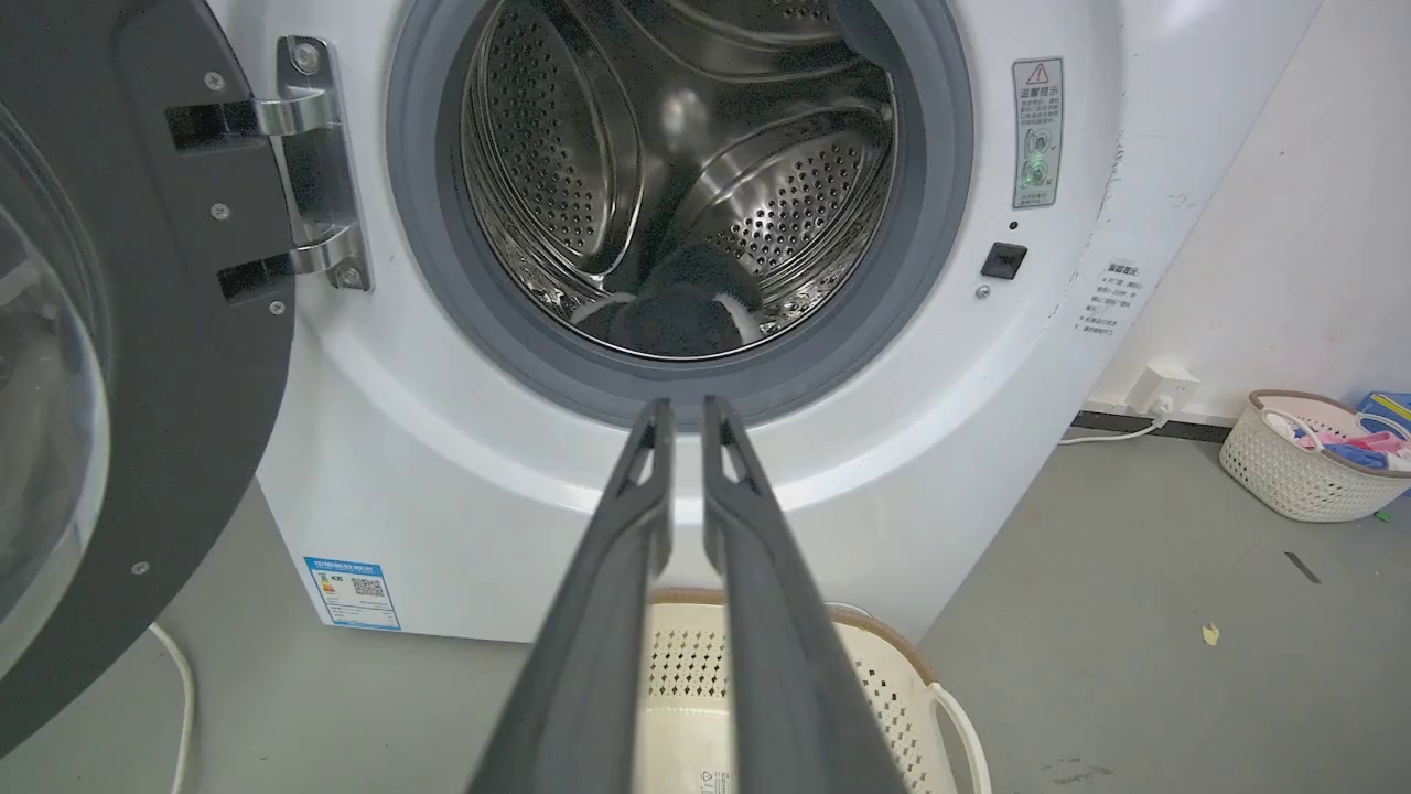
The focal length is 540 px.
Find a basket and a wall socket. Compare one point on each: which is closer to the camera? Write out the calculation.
Basket: at (684, 731), depth ≈ 51.8 cm
Wall socket: at (1163, 382), depth ≈ 98.7 cm
Compare the depths: 51.8 < 98.7
Closer to the camera: basket
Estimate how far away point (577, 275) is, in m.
0.72
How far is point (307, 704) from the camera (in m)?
0.49
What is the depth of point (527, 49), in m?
0.60
